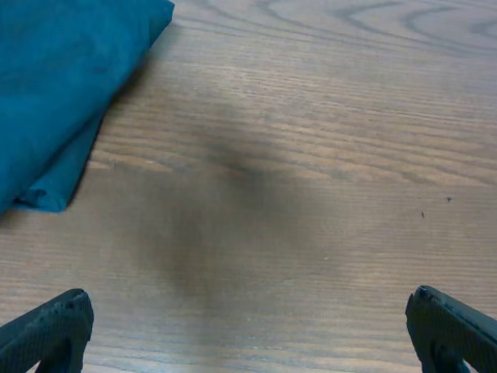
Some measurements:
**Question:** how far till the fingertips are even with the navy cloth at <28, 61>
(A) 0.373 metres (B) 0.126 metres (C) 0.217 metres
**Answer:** C

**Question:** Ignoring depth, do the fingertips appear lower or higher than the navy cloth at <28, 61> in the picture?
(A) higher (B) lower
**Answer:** B

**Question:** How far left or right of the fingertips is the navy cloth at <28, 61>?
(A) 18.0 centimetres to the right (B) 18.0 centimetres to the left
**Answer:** B

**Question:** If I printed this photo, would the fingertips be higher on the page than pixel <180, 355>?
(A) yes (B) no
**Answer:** A

